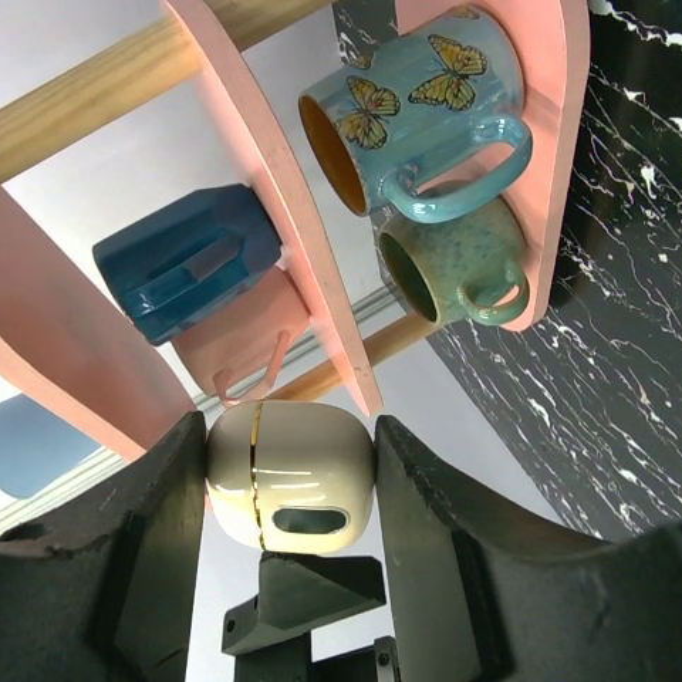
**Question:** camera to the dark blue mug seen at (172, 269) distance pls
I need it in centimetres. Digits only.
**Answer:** 32.3

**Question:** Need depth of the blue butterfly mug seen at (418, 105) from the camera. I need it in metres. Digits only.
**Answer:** 0.308

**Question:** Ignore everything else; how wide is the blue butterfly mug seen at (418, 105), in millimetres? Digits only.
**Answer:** 133

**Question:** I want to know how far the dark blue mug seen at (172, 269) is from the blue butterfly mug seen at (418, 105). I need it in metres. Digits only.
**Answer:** 0.166

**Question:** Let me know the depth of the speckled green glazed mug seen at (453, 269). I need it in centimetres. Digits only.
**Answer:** 40.4

